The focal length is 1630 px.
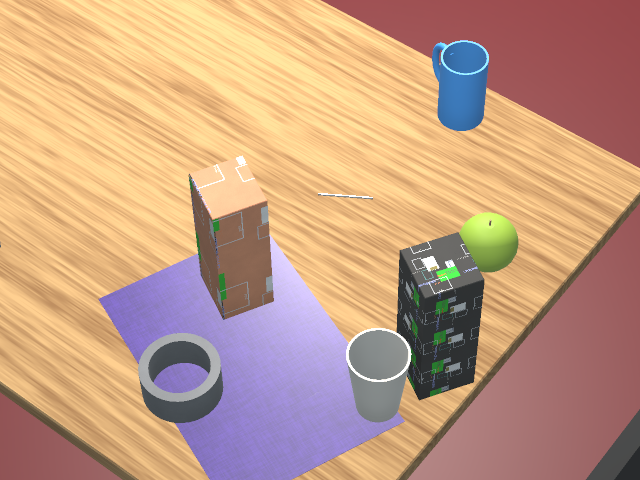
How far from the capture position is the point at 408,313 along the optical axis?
1.917 m

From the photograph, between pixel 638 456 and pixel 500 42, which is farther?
pixel 500 42

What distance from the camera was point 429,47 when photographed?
11.119 ft

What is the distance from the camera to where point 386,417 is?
6.454 feet

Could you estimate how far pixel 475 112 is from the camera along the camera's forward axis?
7.365 ft

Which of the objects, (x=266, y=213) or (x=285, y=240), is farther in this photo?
(x=285, y=240)

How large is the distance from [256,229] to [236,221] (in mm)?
37

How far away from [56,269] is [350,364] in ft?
1.498

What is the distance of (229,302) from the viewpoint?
2049 mm

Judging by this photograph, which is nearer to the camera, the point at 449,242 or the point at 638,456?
the point at 638,456

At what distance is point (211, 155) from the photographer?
2.247 metres

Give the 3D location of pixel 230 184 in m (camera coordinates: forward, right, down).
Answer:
(1.945, -0.107, -0.066)

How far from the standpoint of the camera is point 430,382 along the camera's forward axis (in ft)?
6.463

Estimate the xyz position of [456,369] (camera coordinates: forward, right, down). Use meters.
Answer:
(1.969, 0.165, 0.157)

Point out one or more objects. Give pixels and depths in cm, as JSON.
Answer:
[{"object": "box", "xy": [232, 236], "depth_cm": 195.2}]

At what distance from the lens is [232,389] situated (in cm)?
200.7

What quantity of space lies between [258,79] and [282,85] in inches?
1.45

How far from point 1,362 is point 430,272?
57.0cm
